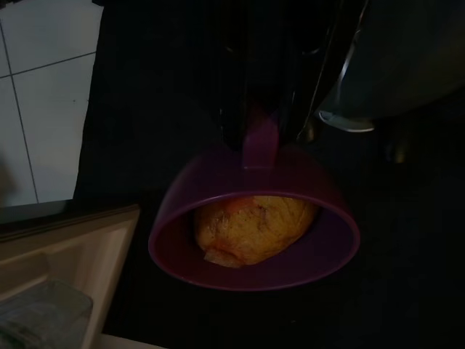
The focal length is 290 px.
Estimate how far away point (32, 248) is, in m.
0.357
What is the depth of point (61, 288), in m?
0.364
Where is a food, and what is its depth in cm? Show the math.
Location: (241, 232)
Edge pixels: (195, 237), (309, 224)
Size in pixels = √((309 − 195)² + (237 − 224)²) = 115 px
True size ≈ 5.6 cm
Depth = focal length × true size ÷ size in pixels = 290 × 5.6 ÷ 115 = 14.1 cm
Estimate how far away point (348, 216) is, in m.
0.103
